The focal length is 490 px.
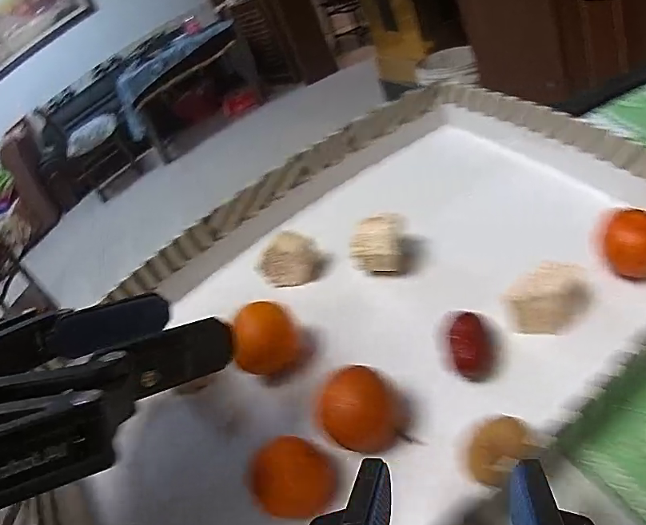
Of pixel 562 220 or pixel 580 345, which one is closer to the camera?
pixel 580 345

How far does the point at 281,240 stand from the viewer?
256 mm

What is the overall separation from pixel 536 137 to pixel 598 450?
0.187m

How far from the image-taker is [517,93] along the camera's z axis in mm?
1493

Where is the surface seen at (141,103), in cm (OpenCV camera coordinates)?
(-137.7, -119.6, 336.5)

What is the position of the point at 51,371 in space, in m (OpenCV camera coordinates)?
(-0.079, 0.026, 0.124)

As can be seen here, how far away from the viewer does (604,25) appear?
1.112 metres

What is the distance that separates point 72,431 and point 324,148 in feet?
0.777

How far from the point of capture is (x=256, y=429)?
206 millimetres

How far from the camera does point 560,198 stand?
0.241 meters

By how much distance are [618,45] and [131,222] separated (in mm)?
2734

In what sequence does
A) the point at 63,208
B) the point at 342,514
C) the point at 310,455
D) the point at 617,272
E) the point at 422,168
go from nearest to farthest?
the point at 342,514 < the point at 310,455 < the point at 617,272 < the point at 422,168 < the point at 63,208

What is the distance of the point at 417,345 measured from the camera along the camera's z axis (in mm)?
205

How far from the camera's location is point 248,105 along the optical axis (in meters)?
3.764

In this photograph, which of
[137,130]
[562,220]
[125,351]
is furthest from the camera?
[137,130]

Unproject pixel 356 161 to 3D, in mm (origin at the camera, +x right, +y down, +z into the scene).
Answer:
(20, -66, 318)

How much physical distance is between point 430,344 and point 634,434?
9.2 centimetres

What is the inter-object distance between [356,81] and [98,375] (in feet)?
11.010

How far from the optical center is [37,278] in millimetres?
3248

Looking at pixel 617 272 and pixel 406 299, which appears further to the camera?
pixel 406 299

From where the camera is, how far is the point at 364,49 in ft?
12.895

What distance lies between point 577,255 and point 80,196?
4.590 metres

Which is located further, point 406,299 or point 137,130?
point 137,130
